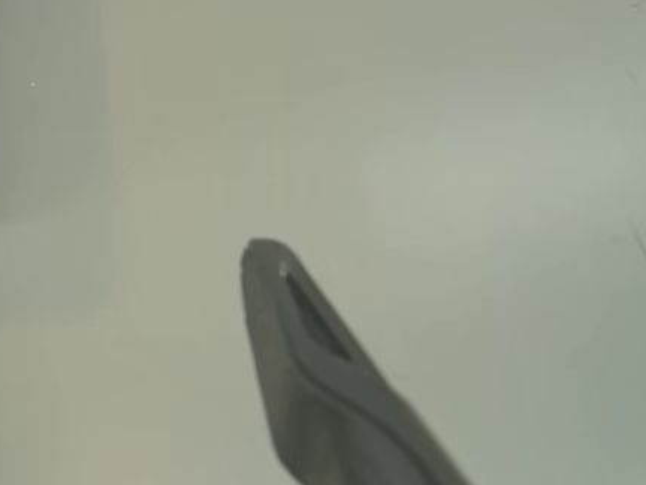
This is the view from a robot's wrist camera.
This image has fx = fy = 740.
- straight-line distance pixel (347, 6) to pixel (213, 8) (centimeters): 10.1
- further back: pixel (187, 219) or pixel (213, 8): pixel (213, 8)
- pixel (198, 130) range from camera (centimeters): 51.6
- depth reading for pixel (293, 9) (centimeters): 56.9
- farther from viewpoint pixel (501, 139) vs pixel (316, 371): pixel (501, 139)
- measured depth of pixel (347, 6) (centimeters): 57.2
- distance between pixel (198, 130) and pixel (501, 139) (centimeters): 19.6
